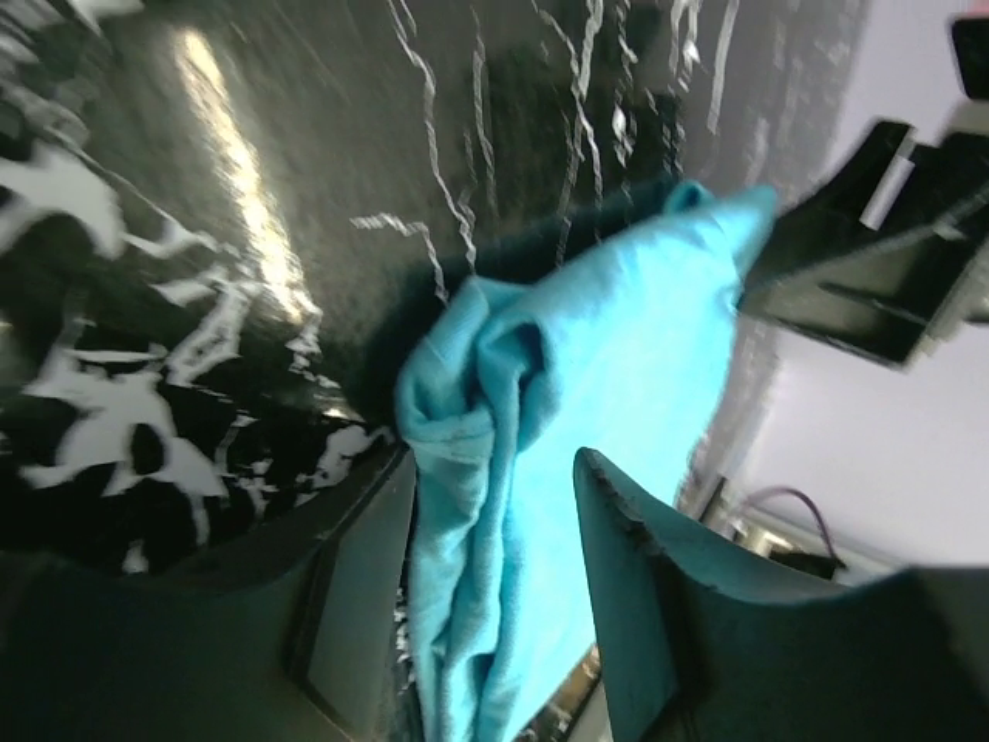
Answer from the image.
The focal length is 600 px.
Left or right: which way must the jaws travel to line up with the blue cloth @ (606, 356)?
right

